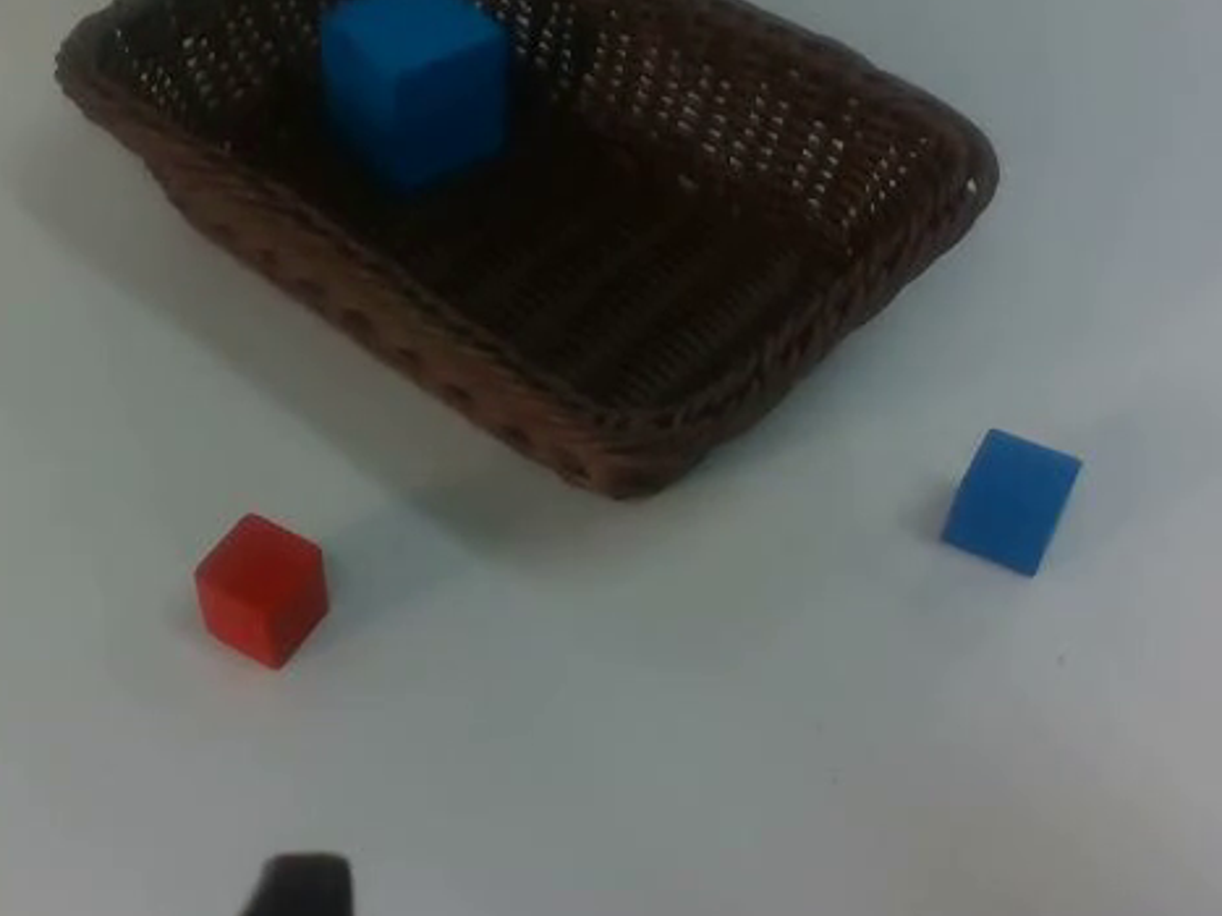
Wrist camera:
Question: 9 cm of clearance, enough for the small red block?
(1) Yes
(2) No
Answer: 1

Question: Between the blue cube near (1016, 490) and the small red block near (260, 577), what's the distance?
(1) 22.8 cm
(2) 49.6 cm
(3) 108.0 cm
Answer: 1

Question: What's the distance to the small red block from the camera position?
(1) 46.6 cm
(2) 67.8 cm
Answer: 1

